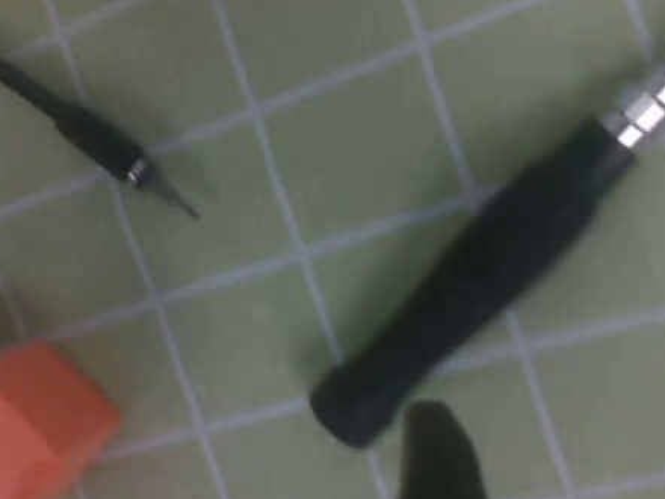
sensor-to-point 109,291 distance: 27.5cm
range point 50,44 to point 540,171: 14.5cm
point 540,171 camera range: 22.5cm
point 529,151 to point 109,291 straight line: 12.9cm
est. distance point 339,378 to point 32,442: 8.8cm
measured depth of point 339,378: 24.8cm
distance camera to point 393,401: 24.5cm
